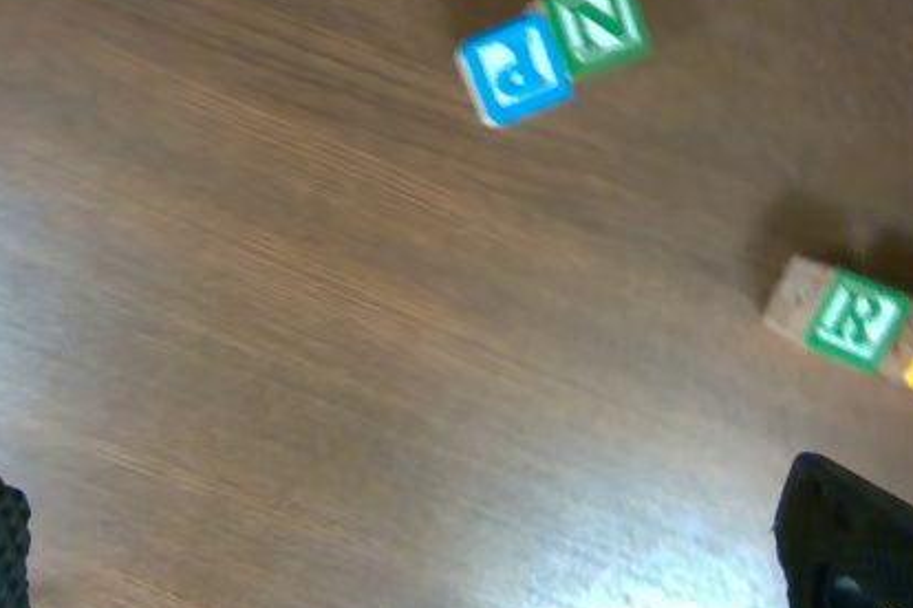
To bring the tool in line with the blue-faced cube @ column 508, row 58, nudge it right.
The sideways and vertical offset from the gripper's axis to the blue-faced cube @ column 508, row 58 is 4.5 centimeters right and 2.5 centimeters up.
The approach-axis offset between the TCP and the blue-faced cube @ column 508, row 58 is 18.5 centimeters.
